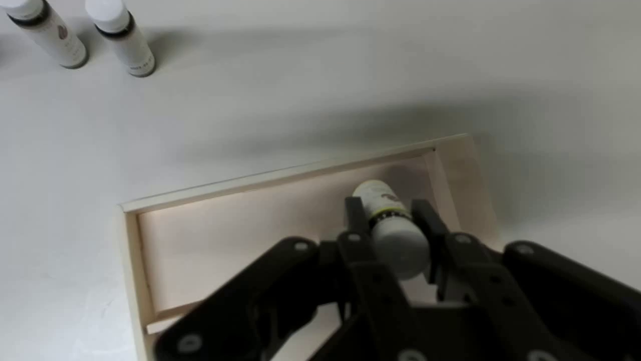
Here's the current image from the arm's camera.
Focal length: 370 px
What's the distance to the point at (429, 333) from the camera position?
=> 3.4 inches.
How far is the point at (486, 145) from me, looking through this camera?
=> 13.8 inches.
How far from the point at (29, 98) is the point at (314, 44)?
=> 9.0 inches.
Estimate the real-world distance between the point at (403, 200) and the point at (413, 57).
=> 5.5 inches.
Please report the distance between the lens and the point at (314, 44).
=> 13.1 inches.
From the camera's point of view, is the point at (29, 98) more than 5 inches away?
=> Yes.
